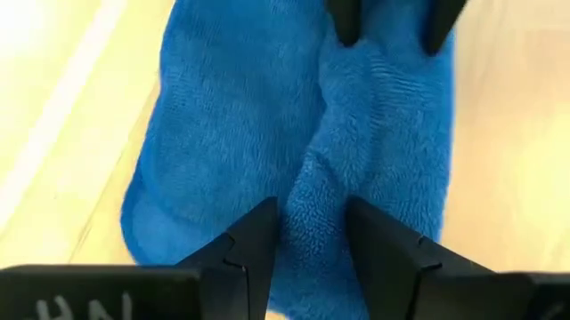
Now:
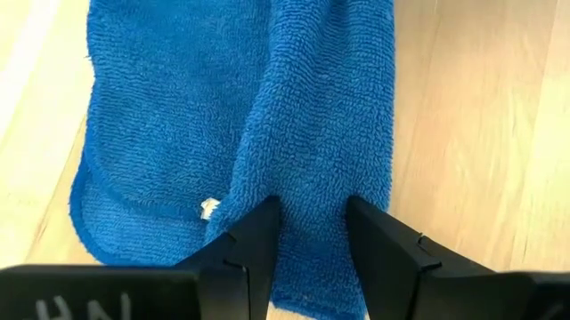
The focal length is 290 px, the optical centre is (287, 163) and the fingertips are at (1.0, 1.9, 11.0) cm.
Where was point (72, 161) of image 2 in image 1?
[125, 165]
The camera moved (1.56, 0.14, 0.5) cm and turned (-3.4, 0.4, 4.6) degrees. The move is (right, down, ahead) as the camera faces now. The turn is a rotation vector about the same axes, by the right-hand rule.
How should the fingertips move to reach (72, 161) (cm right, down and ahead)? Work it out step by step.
In image 1: (125, 165)
Lens distortion: small
With the camera's turn undone = (125, 165) rotated by (3.4, -0.4, -4.6) degrees = (122, 161)
Disparity in x = 122 - 72 = 50 px
Pixels from centre = 122 - 287 = -165 px
Depth = (focal length × move right - pixels from centre × move ahead) / disparity = (290 × 1.56 - (-165) × 0.5) / 50 = (452.4 - (-82.5)) / 50 = 534.9 / 50 = 10.7 cm
Right of the camera ≈ -8.1 cm
Down from the camera ≈ -0.1 cm
Offset = (right, down, depth) - fingertips = (-8.1, -0.1, 10.7) - (1.0, 1.9, 11.0) = (-9.1, -2.0, -0.3) cm
Would closing now pinch that exact spot? no
